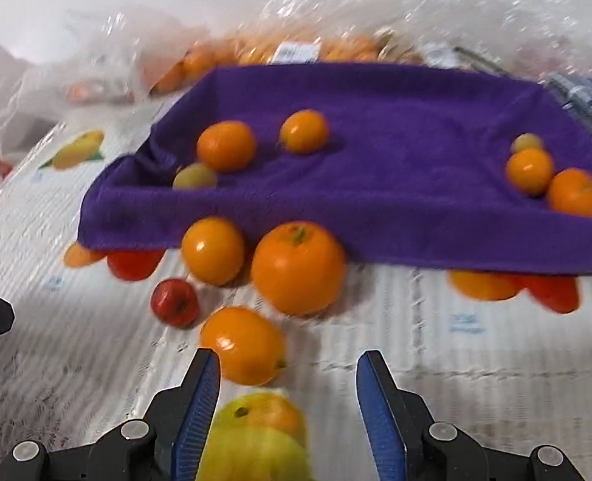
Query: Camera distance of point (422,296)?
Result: 178 millimetres.
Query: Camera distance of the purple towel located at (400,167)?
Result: 245 millimetres.
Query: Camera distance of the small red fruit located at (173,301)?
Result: 168 millimetres.
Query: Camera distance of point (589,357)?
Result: 137 millimetres.
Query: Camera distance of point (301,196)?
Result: 180 millimetres.
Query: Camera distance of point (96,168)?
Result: 305 millimetres.
